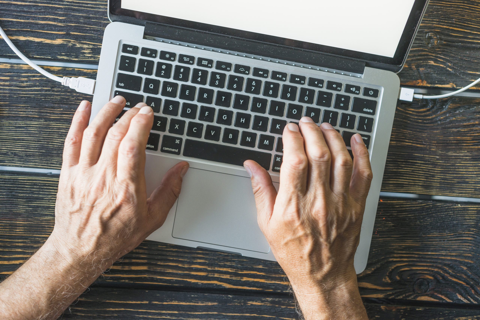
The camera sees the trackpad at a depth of thirty-nine centimetres.
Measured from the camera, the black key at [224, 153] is thirty-nine centimetres away.
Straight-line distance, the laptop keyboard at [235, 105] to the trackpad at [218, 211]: eleven centimetres.
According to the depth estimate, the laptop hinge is thirty-nine centimetres from the camera.
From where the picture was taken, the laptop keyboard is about thirty-nine centimetres away.
